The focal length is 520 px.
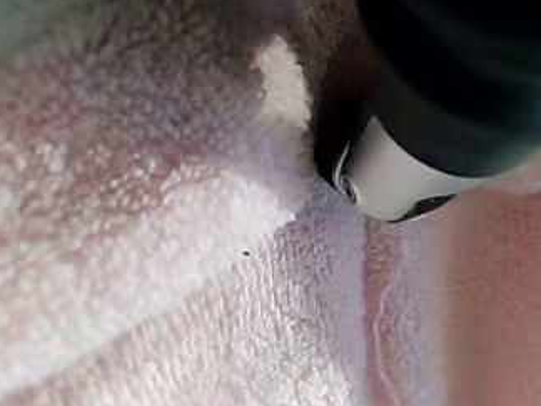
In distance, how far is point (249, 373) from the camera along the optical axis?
0.390ft

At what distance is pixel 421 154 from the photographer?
8.4 centimetres

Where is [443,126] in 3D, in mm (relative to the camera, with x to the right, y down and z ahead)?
(26, -11, 76)

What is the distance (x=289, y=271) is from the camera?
0.383ft

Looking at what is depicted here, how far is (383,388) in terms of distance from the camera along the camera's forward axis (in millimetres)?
132

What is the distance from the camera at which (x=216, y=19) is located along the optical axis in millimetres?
116

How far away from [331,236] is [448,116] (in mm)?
50

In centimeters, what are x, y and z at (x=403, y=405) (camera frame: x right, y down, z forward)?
(3.4, 5.1, 13.5)

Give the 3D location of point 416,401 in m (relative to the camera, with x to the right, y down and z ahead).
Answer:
(0.037, 0.050, 0.135)

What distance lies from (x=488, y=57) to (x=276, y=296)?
71mm

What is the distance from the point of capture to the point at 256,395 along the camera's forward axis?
120 mm

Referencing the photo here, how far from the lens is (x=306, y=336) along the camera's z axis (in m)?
0.121

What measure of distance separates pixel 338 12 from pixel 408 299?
0.228ft

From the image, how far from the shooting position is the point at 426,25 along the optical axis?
6.4 cm

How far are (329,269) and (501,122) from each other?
2.30 inches

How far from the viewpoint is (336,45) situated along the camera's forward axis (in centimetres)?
11.9

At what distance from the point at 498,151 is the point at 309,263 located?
5.2 centimetres
